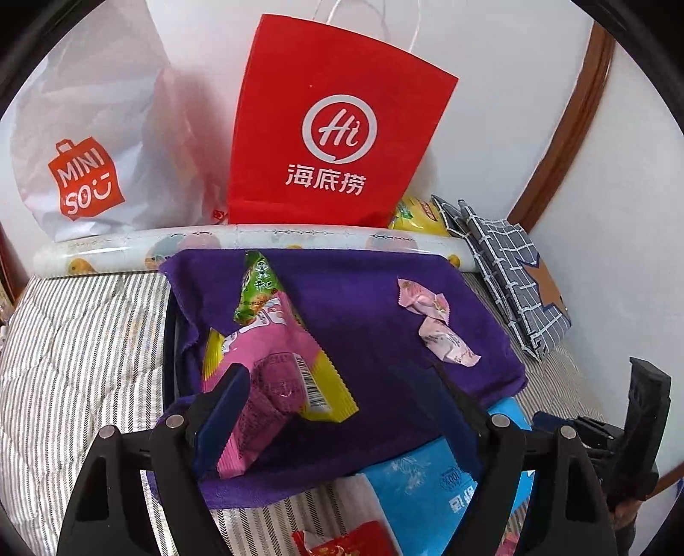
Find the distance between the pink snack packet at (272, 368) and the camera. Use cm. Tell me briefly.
13.9 centimeters.
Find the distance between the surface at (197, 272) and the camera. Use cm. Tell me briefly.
21.8 centimeters.
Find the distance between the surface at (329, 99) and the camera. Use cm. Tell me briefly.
21.4 centimeters.
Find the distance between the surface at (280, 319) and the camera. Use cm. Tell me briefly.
16.5 centimeters.
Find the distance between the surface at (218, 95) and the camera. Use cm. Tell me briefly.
24.2 centimeters.
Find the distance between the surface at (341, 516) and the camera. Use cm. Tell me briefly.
13.4 centimeters.
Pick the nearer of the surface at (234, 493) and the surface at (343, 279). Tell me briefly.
That's the surface at (234, 493).
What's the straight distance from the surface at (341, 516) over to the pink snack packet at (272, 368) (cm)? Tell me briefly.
It comes to 11.7 centimeters.
